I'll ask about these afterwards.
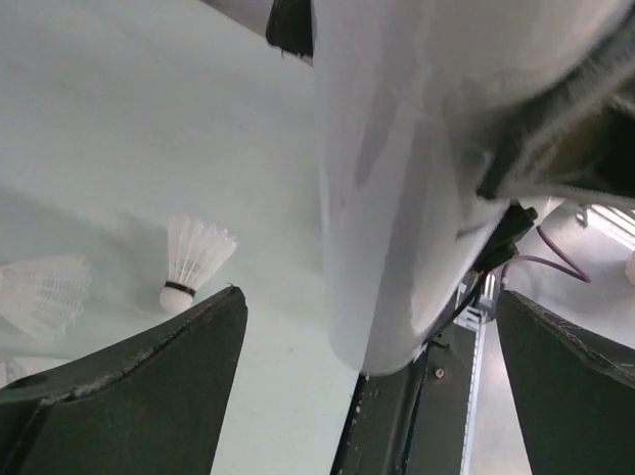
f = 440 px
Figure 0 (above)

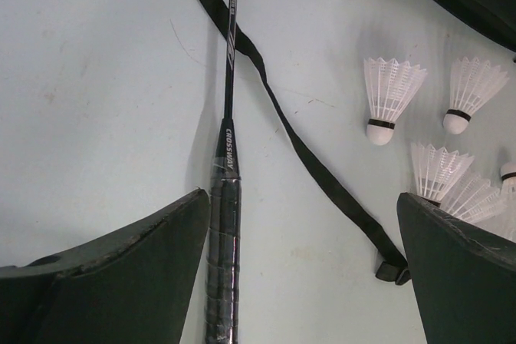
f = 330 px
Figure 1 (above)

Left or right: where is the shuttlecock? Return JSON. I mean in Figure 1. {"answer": "right"}
